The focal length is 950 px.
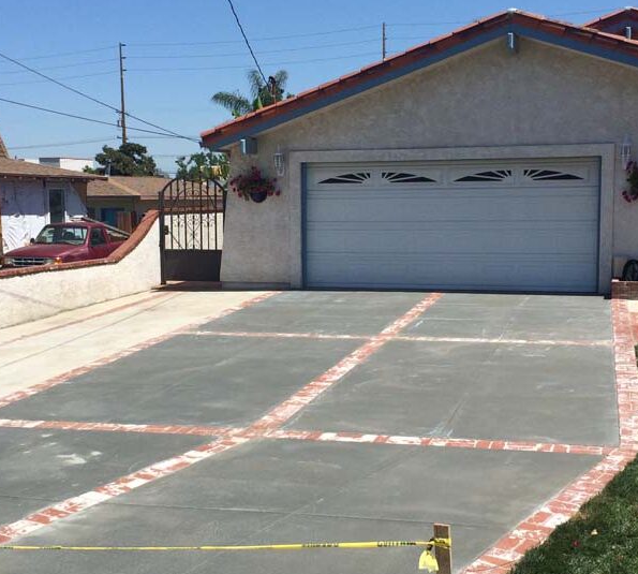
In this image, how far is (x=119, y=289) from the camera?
18.5 meters

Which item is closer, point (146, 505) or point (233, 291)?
point (146, 505)

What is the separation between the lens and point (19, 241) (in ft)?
88.7

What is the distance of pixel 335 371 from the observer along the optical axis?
11.2 m

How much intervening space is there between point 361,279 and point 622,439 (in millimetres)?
10231

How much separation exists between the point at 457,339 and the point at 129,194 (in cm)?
3089

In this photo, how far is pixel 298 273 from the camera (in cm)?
1833

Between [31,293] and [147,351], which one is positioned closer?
[147,351]

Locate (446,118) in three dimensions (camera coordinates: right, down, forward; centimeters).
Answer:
(226, -298, 1690)

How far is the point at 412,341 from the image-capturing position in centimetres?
1272

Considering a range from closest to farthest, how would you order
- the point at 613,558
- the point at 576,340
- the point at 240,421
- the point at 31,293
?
1. the point at 613,558
2. the point at 240,421
3. the point at 576,340
4. the point at 31,293

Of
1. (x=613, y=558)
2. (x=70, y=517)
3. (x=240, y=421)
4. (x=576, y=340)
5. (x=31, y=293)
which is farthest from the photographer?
(x=31, y=293)

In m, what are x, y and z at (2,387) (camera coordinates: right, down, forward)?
(-3.73, 1.19, 11.16)

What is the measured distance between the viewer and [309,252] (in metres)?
18.3

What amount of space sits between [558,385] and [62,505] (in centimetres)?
543

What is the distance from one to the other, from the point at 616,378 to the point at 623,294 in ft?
18.4

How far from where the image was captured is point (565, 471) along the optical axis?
7.28m

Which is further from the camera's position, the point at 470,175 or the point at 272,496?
the point at 470,175

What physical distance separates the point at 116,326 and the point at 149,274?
473cm

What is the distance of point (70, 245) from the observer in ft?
69.2

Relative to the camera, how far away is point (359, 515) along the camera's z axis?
6.50 metres

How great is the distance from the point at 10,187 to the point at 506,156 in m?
15.6

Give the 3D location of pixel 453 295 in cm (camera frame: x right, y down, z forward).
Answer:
(235, 15, 1672)
